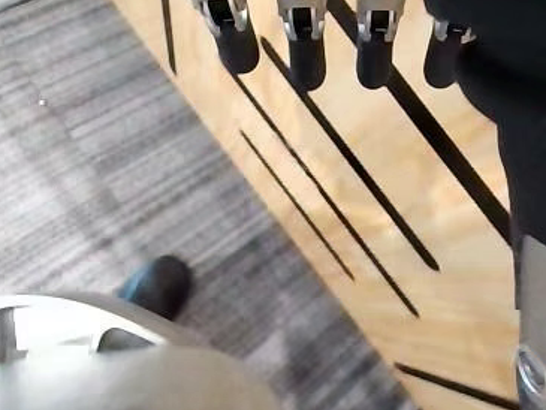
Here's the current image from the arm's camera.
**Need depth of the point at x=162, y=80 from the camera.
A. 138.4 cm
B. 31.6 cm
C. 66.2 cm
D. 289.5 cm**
C

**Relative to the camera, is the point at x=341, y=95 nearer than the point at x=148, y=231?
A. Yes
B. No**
A

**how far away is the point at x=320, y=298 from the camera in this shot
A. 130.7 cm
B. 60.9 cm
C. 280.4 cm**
B

